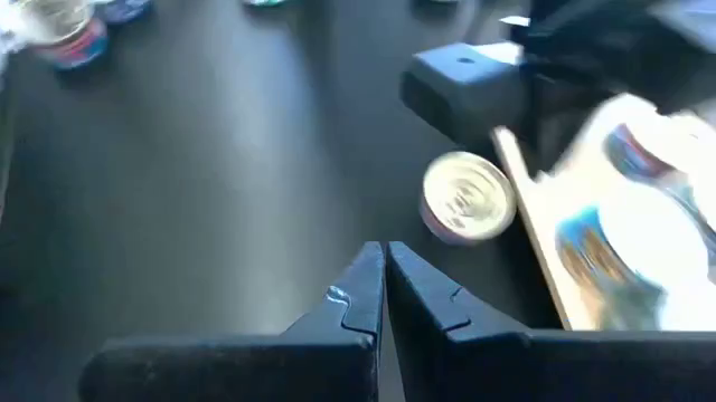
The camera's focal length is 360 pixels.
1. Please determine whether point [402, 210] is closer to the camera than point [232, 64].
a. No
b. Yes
b
